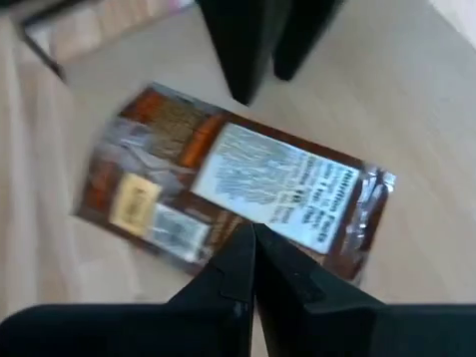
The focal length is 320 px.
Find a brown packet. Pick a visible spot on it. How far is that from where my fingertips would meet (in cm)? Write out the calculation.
Where the fingertips would meet: at (254, 236), depth ≈ 10.9 cm
Brown packet: at (198, 171), depth ≈ 31.0 cm
Forward = object depth - fingertip depth = 31.0 - 10.9 = 20.1 cm
Right of the fingertips ≈ -3.4 cm
Down from the fingertips ≈ -2.8 cm
Straight-line distance = √(forward² + right² + down²) = √(20.1² + (-3.4)² + (-2.8)²) = 20.6 cm
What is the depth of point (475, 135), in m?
0.291
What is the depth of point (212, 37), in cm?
12.7
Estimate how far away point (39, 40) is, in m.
0.385
